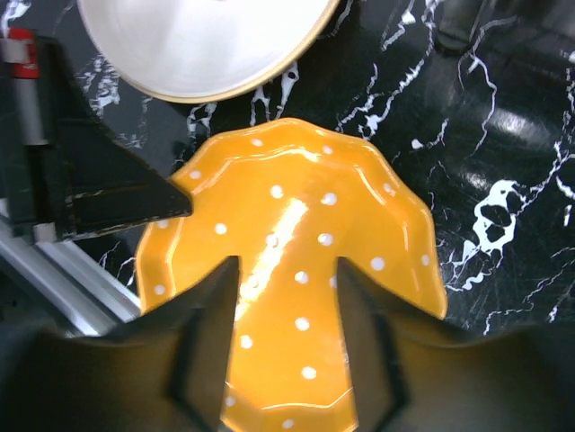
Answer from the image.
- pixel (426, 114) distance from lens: 21.7 centimetres
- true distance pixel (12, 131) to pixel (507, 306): 26.6 centimetres
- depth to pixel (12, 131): 15.4 centimetres
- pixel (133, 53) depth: 25.5 centimetres
